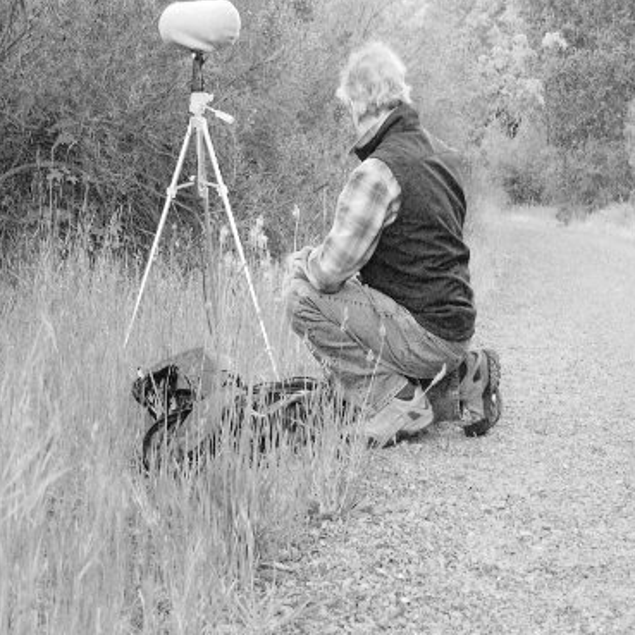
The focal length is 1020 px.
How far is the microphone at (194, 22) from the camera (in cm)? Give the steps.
Edges: (157, 29), (241, 23)
Physical span parallel to the image plane ≈ 37.4 cm
Apparent span = √((241 − 157)² + (29 − 23)²) = 84 px
Distance from the camera = focal length × physical span ÷ apparent span = 1020 × 37.4 ÷ 84 = 454.1 cm
